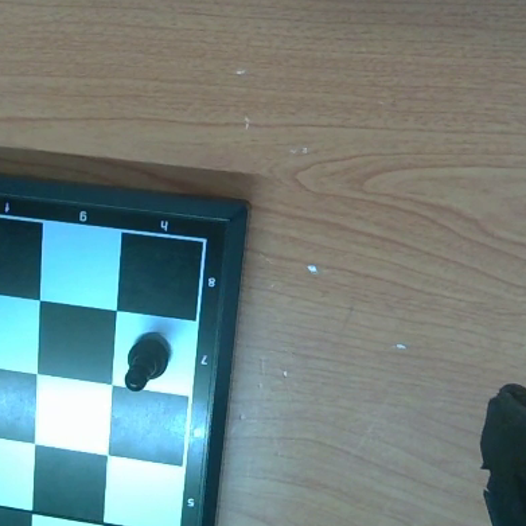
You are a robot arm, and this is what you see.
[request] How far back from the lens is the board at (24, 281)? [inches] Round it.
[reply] Maybe 8 in.
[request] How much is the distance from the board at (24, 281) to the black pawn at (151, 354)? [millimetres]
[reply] Around 58 mm, point to point.
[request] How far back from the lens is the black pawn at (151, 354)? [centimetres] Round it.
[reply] Its depth is about 20 cm.
